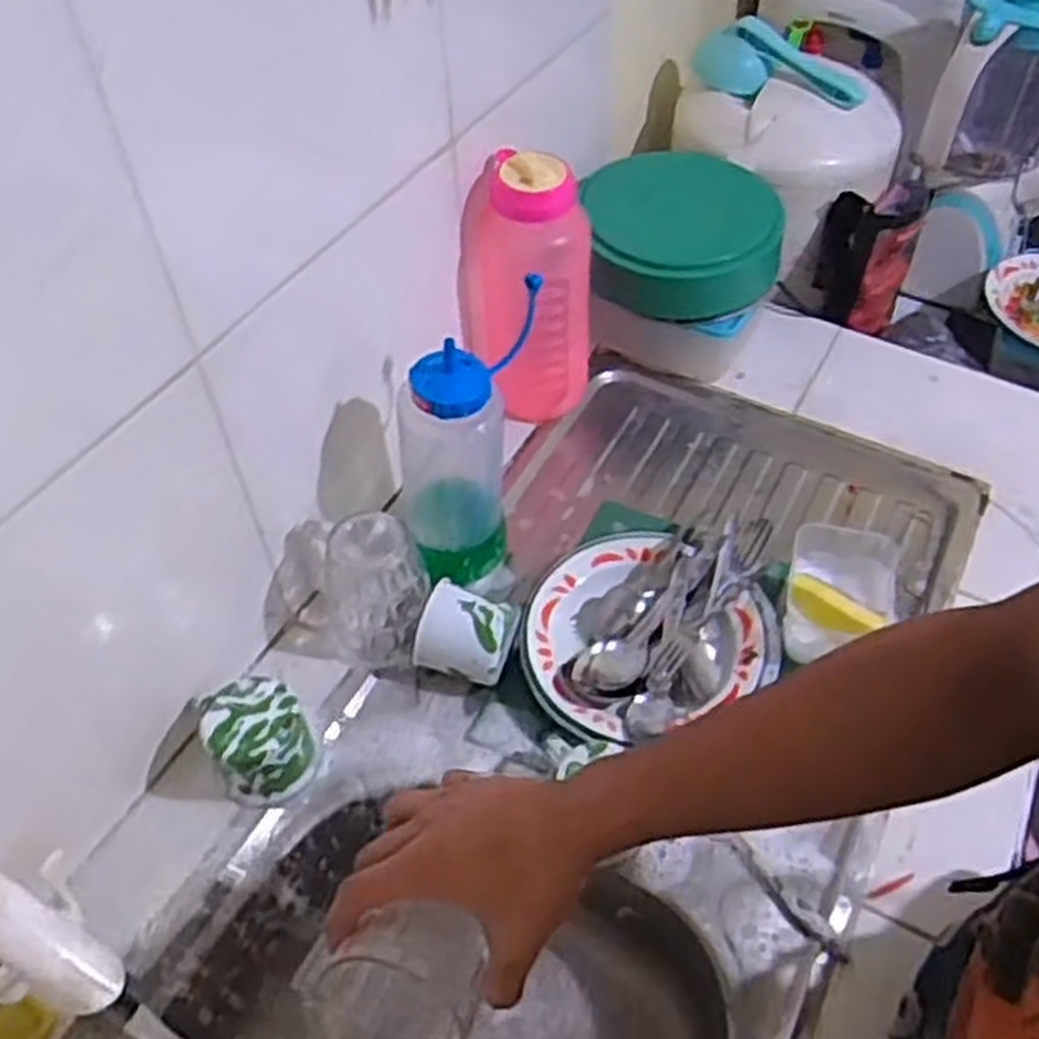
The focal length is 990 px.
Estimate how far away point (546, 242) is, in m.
0.899
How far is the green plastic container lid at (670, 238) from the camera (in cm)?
102.8
